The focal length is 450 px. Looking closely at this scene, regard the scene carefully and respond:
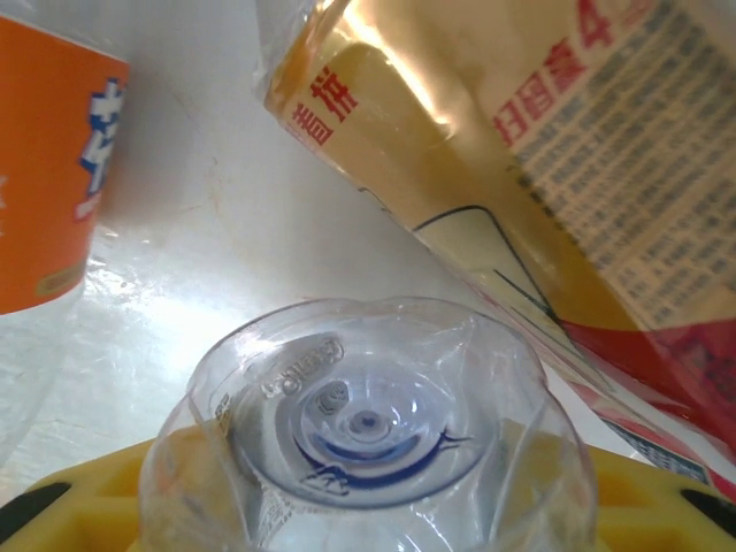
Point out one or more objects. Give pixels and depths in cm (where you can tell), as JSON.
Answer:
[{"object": "orange-labelled bottle", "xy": [46, 174]}, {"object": "brown bottle", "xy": [518, 150], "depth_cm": 6.4}, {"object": "clear bottle", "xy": [368, 426]}]

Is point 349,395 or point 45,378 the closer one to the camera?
point 349,395

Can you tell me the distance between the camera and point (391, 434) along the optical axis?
0.328ft

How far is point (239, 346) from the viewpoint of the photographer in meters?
0.14

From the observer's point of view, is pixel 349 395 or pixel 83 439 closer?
pixel 349 395

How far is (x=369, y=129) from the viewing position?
6.9cm

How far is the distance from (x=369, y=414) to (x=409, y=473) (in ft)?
0.06

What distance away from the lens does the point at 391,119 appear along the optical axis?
6.7 cm

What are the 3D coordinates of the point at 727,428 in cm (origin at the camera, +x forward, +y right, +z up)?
(7.9, 6.4, -2.7)

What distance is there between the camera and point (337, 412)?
10.4cm

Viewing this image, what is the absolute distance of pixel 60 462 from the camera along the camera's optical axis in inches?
5.78

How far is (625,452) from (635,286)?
11.7 cm

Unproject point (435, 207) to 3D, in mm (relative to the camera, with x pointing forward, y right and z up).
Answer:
(74, 11, 11)

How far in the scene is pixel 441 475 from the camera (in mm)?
90

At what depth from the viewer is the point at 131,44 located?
4.43 inches

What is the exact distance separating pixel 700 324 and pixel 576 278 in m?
0.02

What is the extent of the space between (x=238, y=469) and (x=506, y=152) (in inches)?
2.61

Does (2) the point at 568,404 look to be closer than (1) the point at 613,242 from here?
No
